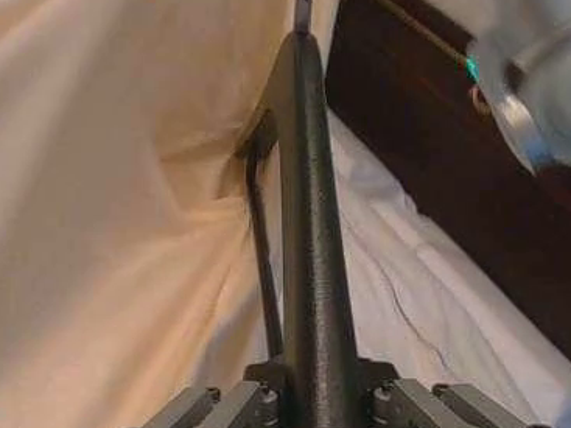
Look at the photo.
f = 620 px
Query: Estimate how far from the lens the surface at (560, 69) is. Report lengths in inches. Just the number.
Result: 15.5
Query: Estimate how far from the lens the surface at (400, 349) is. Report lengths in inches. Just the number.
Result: 34.8
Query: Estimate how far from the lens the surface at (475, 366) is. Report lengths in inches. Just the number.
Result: 38.0
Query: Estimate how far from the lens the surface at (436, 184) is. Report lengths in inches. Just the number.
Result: 80.4
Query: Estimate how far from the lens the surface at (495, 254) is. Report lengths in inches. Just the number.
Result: 73.2
